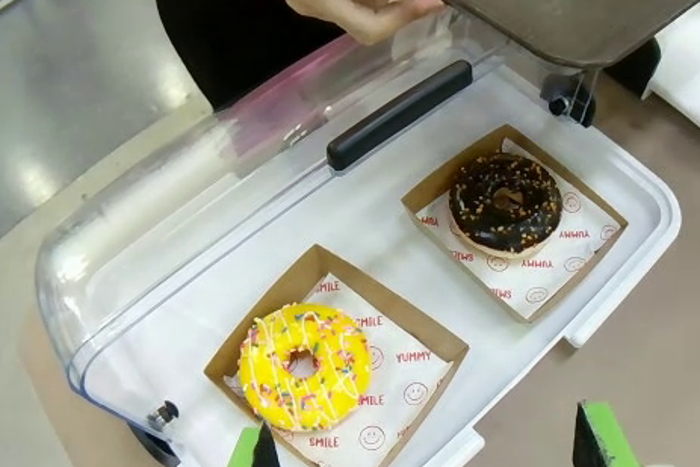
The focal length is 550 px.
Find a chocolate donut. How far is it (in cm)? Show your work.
Location: (504, 198)
Edges: (449, 204), (561, 204)
Span in the image = 561 - 449 = 112 px
Actual span ~ 9.2 cm
Distance from the camera = focal length * actual span / span in the image = 550 * 9.2 / 112 = 45.2 cm
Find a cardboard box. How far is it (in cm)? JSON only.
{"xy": [318, 262], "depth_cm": 41.3}
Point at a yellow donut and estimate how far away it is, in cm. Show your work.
Location: (318, 401)
Edges: (239, 367), (369, 367)
Span in the image = 369 - 239 = 130 px
Actual span ~ 9.1 cm
Distance from the camera = focal length * actual span / span in the image = 550 * 9.1 / 130 = 38.5 cm
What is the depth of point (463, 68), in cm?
27.5
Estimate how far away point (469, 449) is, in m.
0.35
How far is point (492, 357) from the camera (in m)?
0.40
